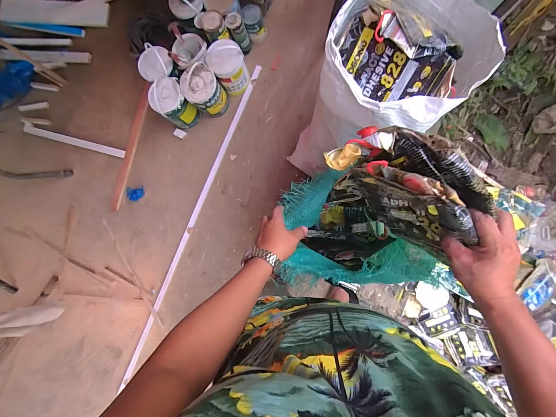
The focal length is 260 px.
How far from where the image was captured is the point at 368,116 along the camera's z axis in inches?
23.10

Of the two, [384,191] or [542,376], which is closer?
[542,376]

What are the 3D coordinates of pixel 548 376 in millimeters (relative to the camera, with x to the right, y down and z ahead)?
(328, 203, 312)

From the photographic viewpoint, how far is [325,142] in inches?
31.88

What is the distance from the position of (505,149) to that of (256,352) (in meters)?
1.71

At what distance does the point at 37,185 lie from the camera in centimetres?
158.2

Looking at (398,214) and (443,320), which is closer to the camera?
(398,214)

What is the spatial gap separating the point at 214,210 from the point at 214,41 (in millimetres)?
842

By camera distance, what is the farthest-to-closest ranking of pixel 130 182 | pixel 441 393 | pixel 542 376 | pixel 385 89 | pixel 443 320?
1. pixel 130 182
2. pixel 443 320
3. pixel 385 89
4. pixel 542 376
5. pixel 441 393

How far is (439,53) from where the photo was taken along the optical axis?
54.1cm

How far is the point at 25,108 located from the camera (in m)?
1.66

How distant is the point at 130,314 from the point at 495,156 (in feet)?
7.19

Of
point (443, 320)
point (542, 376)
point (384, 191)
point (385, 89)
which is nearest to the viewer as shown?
point (542, 376)

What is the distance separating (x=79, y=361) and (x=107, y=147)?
1181 mm

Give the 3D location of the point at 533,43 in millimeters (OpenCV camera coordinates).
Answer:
(1309, -845, 1320)

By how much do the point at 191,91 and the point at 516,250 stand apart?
1.31m

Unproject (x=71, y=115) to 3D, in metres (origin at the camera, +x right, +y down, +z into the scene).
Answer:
(-1.286, -0.582, 1.608)

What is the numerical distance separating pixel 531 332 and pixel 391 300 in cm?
106.3

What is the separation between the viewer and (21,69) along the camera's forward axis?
5.581 feet

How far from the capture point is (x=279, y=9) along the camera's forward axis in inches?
56.57

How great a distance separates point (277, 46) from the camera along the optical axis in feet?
4.76

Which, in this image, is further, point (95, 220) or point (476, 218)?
point (95, 220)

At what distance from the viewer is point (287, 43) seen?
143.8 centimetres
